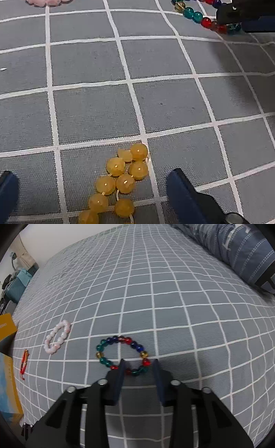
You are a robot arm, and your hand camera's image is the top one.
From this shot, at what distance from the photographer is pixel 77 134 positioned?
0.123 metres

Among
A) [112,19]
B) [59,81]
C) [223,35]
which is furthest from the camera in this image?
[223,35]

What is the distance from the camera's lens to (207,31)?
192mm

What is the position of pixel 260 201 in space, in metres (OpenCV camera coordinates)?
(0.081, 0.055, 0.127)

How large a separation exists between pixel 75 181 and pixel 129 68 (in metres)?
0.080

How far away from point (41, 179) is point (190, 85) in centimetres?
11.1

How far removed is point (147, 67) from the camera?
156 mm

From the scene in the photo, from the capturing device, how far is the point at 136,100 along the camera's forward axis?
14.2cm

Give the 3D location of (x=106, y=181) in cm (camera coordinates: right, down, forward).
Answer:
(-1.5, 3.5, 11.3)

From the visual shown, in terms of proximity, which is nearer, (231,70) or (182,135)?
(182,135)

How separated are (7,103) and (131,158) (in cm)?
8.0

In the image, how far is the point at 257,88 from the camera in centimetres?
17.2

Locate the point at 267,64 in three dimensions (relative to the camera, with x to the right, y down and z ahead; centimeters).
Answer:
(12.5, -4.4, 19.1)

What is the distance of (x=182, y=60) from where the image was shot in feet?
0.545

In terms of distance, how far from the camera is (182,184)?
10.0cm

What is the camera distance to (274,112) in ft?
0.541

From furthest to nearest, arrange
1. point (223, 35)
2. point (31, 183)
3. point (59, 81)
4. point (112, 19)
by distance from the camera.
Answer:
point (223, 35), point (112, 19), point (59, 81), point (31, 183)

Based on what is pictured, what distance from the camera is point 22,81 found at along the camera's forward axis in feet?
0.429

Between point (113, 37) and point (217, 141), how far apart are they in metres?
0.101

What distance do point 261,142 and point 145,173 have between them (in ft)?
0.295

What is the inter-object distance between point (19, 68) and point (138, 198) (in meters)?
0.108

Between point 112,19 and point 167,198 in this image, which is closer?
point 167,198
